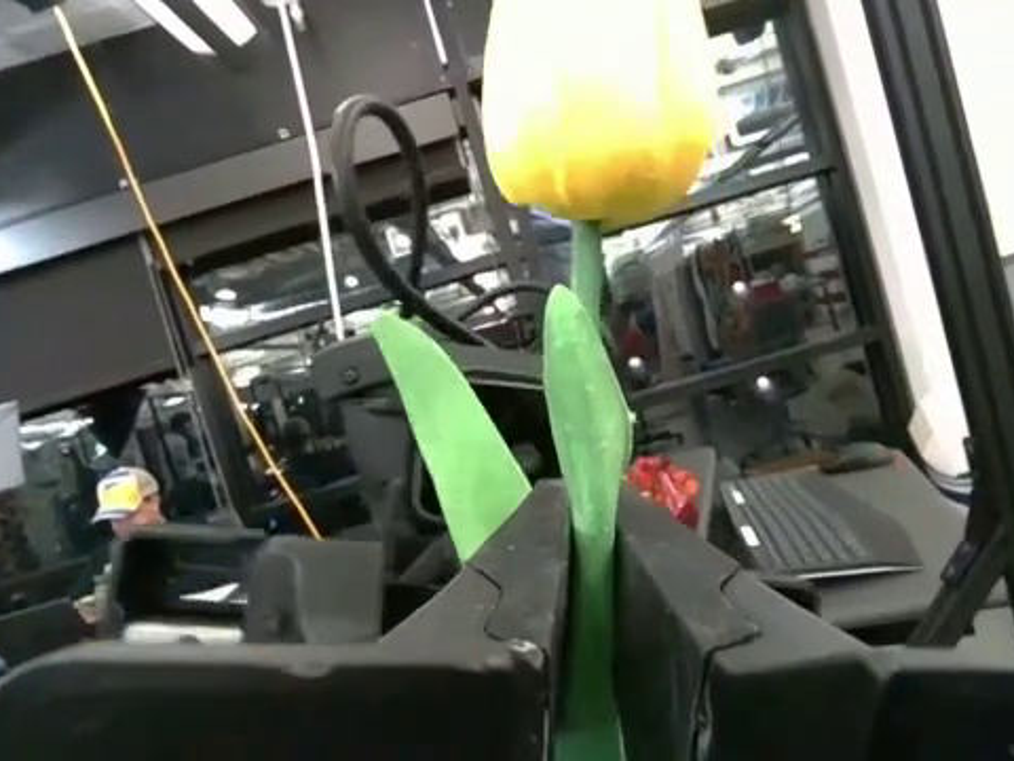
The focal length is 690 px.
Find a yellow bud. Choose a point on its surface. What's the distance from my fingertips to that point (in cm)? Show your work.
Where the fingertips would meet: pixel (587, 507), depth ≈ 11.0 cm
Yellow bud: pixel (598, 64), depth ≈ 9.1 cm
Ahead = object depth - fingertip depth = 9.1 - 11.0 = -1.9 cm
Right of the fingertips ≈ 0.0 cm
Down from the fingertips ≈ -6.2 cm
Straight-line distance = √(ahead² + right² + down²) = √((-1.9)² + 0.0² + (-6.2)²) = 6.5 cm
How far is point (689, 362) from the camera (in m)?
3.44
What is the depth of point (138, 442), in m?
3.10
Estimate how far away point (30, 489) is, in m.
3.08
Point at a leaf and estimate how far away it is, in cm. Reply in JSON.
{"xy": [590, 415], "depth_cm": 9.1}
